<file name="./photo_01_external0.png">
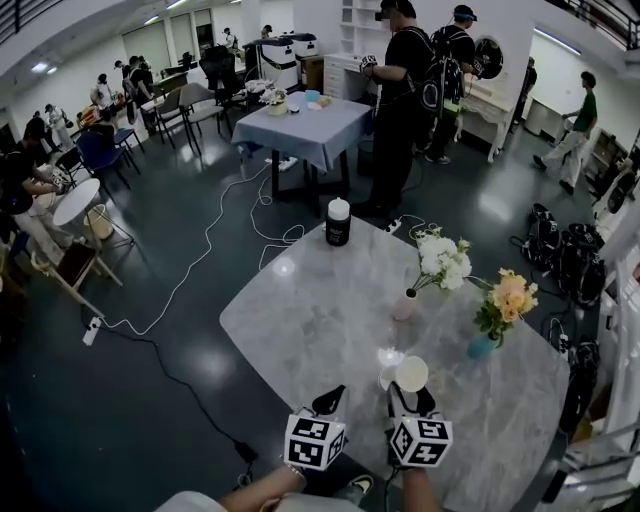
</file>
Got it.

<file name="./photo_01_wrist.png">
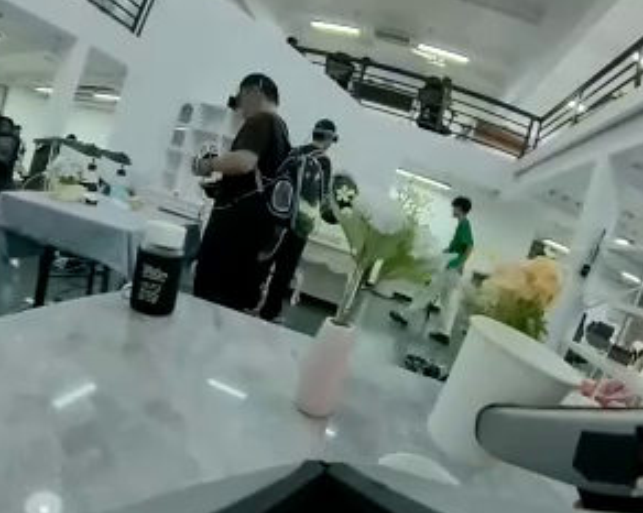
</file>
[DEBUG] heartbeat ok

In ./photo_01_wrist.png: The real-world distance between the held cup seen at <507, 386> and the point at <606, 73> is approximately 463 centimeters.
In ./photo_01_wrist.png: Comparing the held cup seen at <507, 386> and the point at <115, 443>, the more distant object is the point at <115, 443>.
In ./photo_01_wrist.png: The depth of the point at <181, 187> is 374 centimeters.
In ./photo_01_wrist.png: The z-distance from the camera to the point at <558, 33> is 427 centimeters.
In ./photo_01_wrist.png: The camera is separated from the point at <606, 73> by 285 centimeters.
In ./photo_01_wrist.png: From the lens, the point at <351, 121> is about 366 centimeters away.
